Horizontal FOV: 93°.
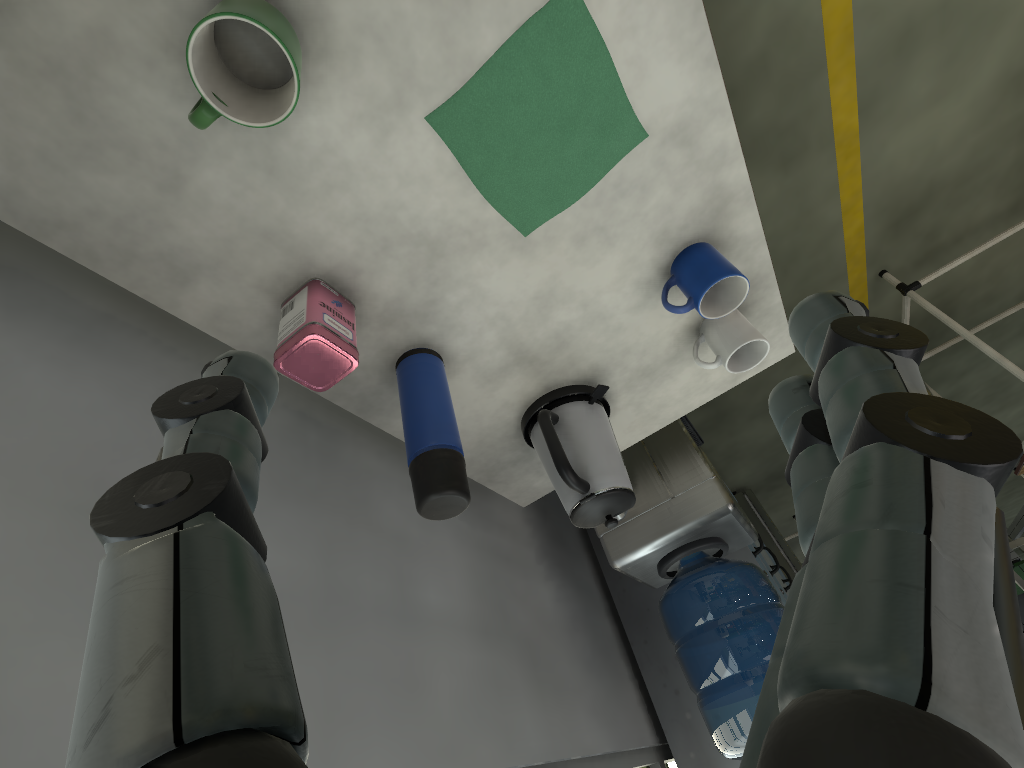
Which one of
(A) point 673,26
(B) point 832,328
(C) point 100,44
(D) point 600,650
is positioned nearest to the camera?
(B) point 832,328

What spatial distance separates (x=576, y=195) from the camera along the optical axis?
635 mm

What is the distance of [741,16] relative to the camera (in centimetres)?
127.1

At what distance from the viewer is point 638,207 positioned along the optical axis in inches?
26.50

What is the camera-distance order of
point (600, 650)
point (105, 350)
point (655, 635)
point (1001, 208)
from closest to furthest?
1. point (105, 350)
2. point (600, 650)
3. point (655, 635)
4. point (1001, 208)

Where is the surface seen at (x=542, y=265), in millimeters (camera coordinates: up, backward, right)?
(172, -703, 44)

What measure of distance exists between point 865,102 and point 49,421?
6.984 ft

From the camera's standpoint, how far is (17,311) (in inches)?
21.98

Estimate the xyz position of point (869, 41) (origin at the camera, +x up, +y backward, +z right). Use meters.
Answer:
(0.991, -1.402, 1.035)

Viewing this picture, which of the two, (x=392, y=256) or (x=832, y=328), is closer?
(x=832, y=328)

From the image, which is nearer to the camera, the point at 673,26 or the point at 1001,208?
the point at 673,26

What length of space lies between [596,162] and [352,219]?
31.1 centimetres

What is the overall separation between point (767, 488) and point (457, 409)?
344.8cm

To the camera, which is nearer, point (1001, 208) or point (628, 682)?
point (628, 682)

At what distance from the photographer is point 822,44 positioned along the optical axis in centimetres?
137.5

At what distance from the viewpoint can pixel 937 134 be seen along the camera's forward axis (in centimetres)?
169.5

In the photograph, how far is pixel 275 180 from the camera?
0.534 m

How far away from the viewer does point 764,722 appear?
0.199ft

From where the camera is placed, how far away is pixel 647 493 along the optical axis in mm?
1197

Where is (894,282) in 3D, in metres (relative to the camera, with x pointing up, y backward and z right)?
(0.439, -2.093, 1.653)

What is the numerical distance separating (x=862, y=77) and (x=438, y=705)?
1.994m

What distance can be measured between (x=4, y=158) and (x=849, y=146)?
2.093 metres

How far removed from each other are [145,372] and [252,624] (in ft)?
2.465
